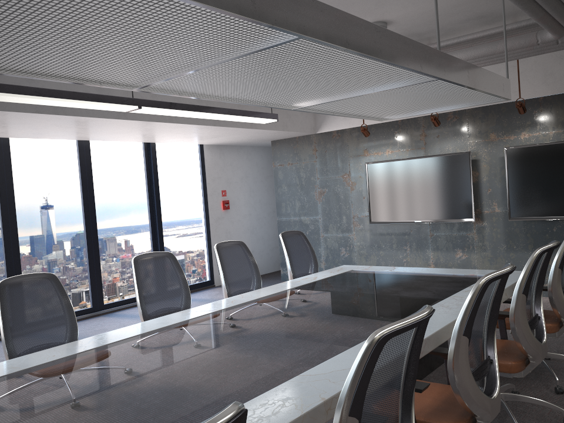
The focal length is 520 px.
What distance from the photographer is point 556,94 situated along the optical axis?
646 centimetres

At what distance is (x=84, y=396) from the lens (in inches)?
89.8

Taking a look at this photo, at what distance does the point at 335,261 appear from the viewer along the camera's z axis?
8713 mm

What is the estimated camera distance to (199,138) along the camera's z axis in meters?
8.24

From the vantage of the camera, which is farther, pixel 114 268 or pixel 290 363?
pixel 114 268

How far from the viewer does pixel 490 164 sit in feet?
23.0

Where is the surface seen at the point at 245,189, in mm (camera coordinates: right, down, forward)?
(-701, -426, 10092)

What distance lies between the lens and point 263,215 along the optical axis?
10462 millimetres

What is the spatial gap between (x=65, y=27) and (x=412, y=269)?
3827 mm

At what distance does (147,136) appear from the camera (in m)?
7.41

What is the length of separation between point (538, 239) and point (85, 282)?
6.22 meters

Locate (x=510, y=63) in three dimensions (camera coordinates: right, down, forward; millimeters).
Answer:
(2950, -1917, 6774)

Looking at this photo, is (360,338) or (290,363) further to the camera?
(360,338)

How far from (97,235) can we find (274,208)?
13.1 feet

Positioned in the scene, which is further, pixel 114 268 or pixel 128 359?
pixel 114 268

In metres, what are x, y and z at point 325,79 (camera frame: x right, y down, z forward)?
(0.29, -0.89, 3.50)

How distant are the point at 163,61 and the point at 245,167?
24.2 feet

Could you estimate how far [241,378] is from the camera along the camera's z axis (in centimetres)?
238

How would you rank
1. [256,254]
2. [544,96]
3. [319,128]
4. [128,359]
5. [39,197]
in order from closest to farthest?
[128,359] < [544,96] < [39,197] < [319,128] < [256,254]

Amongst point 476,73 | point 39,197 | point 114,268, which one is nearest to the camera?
point 476,73

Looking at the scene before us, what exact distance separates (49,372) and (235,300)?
1.71 metres

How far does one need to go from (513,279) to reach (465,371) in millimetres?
2109

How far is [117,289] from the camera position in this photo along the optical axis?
7923 mm
